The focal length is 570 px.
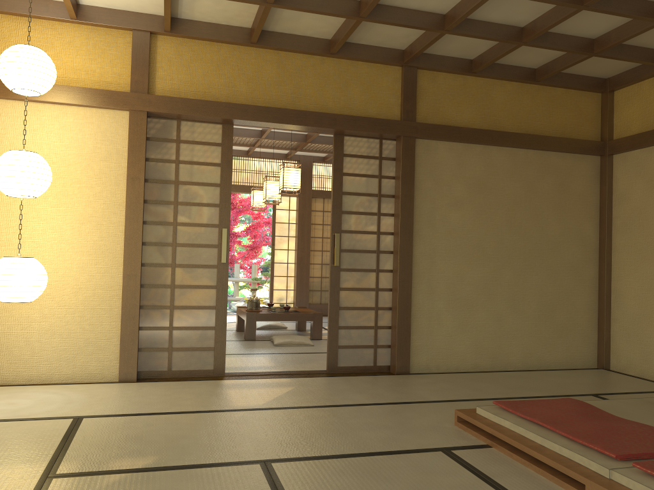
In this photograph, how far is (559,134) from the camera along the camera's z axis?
585 cm

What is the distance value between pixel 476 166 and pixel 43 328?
162 inches

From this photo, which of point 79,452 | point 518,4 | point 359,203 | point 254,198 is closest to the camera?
point 79,452

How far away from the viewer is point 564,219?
5.85 meters

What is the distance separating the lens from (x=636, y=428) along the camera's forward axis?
9.83 ft

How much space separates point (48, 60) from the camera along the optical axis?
3.84 meters

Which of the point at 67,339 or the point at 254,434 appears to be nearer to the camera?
the point at 254,434

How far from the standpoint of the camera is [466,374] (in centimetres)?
530

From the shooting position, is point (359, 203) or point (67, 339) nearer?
point (67, 339)

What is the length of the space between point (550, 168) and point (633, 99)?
104cm

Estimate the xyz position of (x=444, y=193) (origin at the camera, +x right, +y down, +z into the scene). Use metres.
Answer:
(1.13, -0.50, 5.47)

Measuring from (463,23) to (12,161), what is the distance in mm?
3512

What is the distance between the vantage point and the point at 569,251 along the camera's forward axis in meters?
5.86

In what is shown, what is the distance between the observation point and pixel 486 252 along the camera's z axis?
5.59m

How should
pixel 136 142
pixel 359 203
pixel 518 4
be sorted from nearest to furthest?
pixel 518 4 → pixel 136 142 → pixel 359 203

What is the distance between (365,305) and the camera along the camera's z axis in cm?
537

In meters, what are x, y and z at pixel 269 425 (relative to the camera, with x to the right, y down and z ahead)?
(-0.36, 1.11, 3.50)

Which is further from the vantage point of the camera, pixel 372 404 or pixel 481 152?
pixel 481 152

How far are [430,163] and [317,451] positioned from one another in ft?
10.6

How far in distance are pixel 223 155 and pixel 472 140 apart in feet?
7.84

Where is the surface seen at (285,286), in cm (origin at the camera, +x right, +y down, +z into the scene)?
(-77, 77, 1059)

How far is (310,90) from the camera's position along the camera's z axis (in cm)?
513

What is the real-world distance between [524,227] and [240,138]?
5023mm
